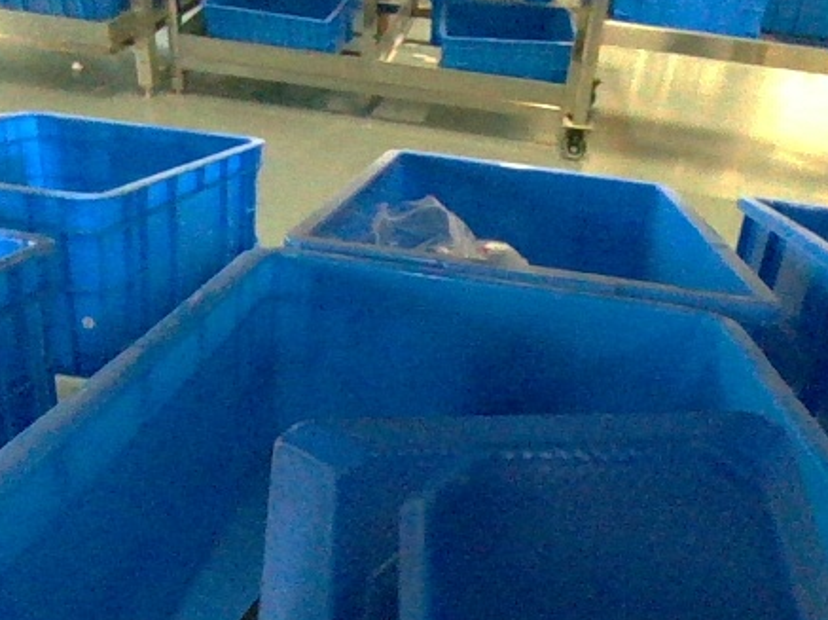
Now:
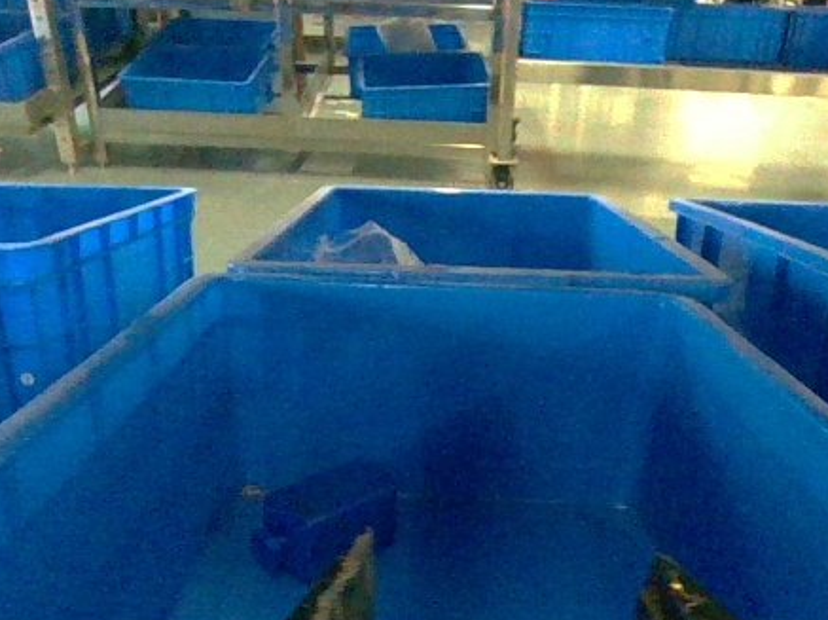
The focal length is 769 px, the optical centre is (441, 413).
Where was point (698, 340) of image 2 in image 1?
[735, 369]
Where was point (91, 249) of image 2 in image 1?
[158, 200]
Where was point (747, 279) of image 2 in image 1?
[803, 295]
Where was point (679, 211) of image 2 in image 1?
[746, 211]
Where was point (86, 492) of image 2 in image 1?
[130, 466]
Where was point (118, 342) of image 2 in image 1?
[172, 320]
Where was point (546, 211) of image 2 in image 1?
[610, 197]
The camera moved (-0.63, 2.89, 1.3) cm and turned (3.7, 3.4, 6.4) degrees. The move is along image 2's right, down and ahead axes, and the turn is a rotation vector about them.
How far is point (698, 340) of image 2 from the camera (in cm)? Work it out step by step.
Same point in image 1: (735, 369)
Lens distortion: small
With the camera's turn undone = (735, 369) rotated by (-3.7, -3.4, -6.4) degrees = (679, 390)
Shift in y = 390 − 340 = 50 px
Pixels from centre = 390 − 413 = -23 px
Depth = (focal length × move down − pixels from centre × move ahead) / shift = (769 × 2.89 − (-23) × 1.3) / 50 = (2222.41 − (-29.9)) / 50 = 2252.31 / 50 = 45.0 cm
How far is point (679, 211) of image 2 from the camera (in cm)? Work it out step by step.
Same point in image 1: (746, 211)
Lens distortion: small
With the camera's turn undone = (746, 211) rotated by (-3.7, -3.4, -6.4) degrees = (670, 238)
Shift in y = 238 − 211 = 27 px
Pixels from centre = 238 − 413 = -175 px
Depth = (focal length × move down − pixels from centre × move ahead) / shift = (769 × 2.89 − (-175) × 1.3) / 27 = (2222.41 − (-227.5)) / 27 = 2449.91 / 27 = 90.7 cm
